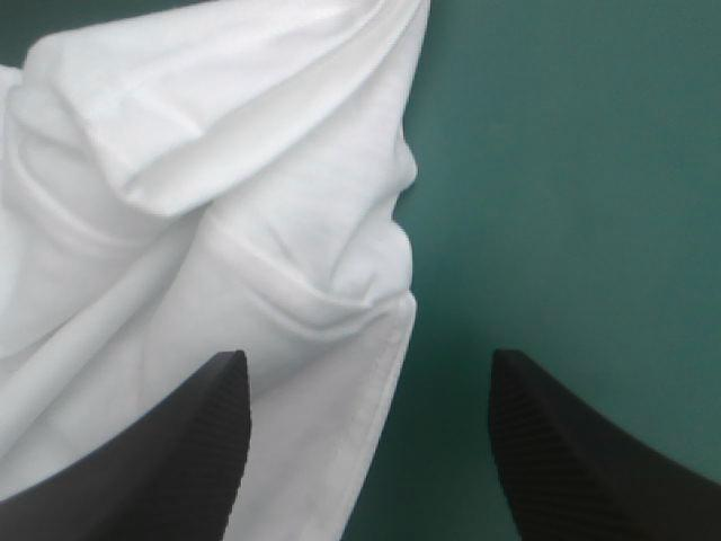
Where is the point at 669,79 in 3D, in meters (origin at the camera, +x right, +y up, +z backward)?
(0.091, 0.048, -0.164)

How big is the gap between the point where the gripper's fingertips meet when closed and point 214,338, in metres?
0.041

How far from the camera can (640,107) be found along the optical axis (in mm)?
164

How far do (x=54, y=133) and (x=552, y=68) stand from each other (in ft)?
0.449

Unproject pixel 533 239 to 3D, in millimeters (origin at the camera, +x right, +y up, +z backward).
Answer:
(51, 1, -164)

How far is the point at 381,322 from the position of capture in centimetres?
15.8

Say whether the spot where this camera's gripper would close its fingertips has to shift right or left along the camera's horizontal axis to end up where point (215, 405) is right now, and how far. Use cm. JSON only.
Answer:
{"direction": "left", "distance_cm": 2.6}

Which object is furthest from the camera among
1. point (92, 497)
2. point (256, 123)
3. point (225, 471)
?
point (256, 123)

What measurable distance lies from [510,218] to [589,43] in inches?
2.25

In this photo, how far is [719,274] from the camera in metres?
0.160

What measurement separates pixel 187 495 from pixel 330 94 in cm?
9.9

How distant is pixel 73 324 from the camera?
0.147 metres

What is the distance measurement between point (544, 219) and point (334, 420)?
8.4cm

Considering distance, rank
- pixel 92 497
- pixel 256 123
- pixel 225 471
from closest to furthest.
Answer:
pixel 92 497, pixel 225 471, pixel 256 123

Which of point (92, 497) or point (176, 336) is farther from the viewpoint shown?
point (176, 336)

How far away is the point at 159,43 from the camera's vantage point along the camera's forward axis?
0.137 meters

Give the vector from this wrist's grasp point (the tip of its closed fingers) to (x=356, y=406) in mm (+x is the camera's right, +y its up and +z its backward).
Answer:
(-2, -14, -35)

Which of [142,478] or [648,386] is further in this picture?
[648,386]

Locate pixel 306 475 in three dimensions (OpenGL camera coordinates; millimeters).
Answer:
(-15, -64, -156)

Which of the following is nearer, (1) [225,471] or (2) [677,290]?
(1) [225,471]

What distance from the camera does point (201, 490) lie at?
0.092 metres

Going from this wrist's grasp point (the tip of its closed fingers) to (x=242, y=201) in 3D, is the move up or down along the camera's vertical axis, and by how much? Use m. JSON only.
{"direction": "up", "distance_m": 0.043}

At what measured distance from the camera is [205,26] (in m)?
0.141

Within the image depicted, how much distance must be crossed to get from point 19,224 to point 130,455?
0.310 feet

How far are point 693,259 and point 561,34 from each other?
76mm

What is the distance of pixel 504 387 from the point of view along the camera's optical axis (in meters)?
0.110

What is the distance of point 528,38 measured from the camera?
168 mm
